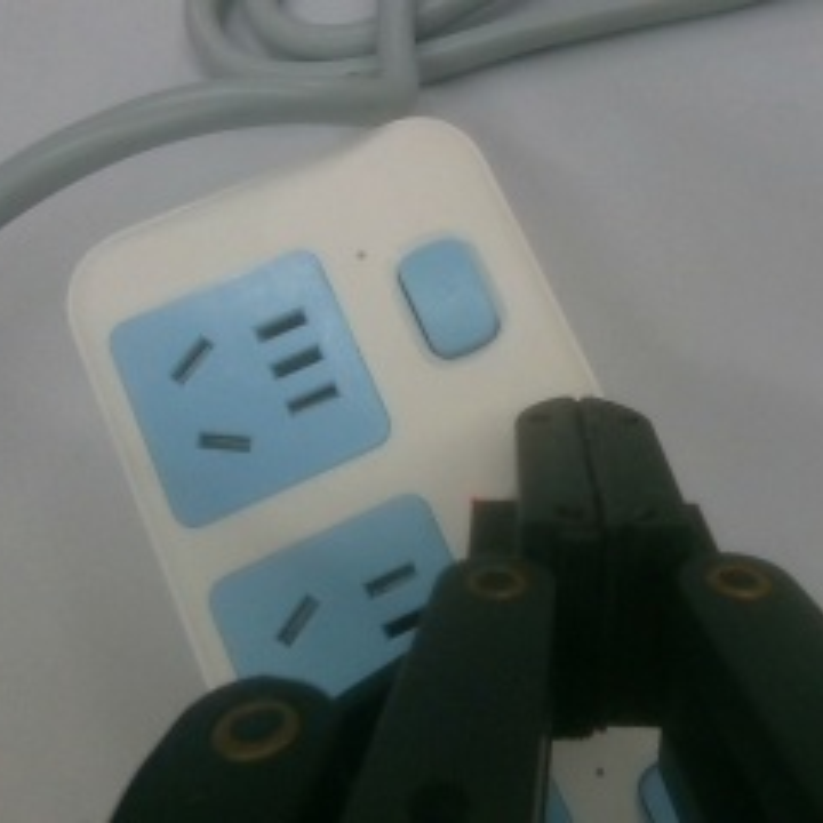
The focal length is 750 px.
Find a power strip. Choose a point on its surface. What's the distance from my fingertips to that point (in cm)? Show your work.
Where the fingertips would meet: at (568, 454), depth ~ 11.2 cm
Power strip: at (327, 337), depth ~ 11.4 cm
Ahead = object depth - fingertip depth = 11.4 - 11.2 = 0.2 cm
Right of the fingertips ~ -3.7 cm
Down from the fingertips ~ -1.8 cm
Total distance = sqrt(ahead**2 + right**2 + down**2) = sqrt(0.2**2 + (-3.7)**2 + (-1.8)**2) = 4.1 cm
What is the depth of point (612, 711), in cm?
7.9
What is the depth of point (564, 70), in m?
0.156
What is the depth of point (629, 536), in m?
0.075
